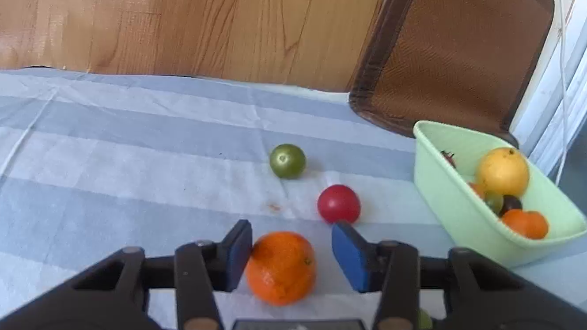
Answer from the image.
[request] is the green fruit at column 288, row 160 thinner than 4 cm across
Answer yes or no.
[reply] yes
[request] Tell me the distance from the viewpoint to the red tomato.
[reply] approximately 21.6 cm
